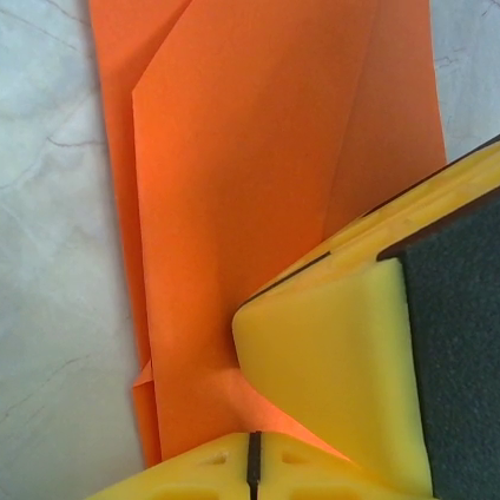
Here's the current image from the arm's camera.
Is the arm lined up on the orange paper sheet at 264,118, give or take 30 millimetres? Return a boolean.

false

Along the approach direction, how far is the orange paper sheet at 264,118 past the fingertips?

Approximately 3.0 centimetres.

